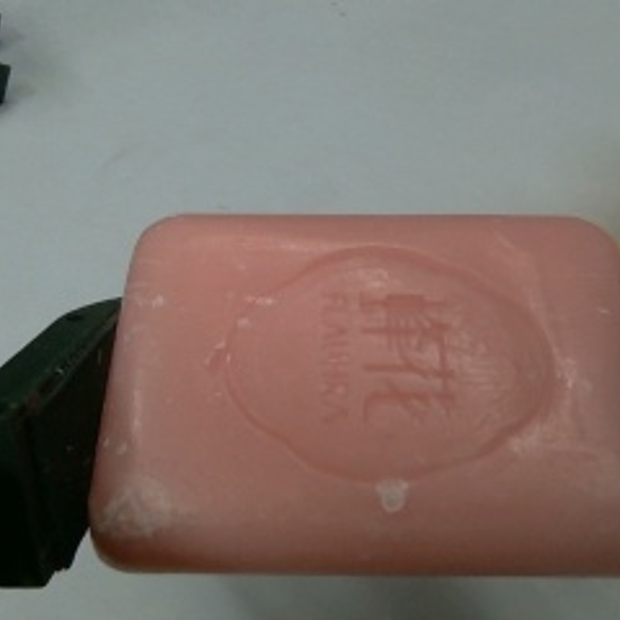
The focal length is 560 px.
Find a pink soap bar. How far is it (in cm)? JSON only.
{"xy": [383, 409], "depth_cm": 7.4}
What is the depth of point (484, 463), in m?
0.071
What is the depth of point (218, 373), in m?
0.077
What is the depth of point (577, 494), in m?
0.070
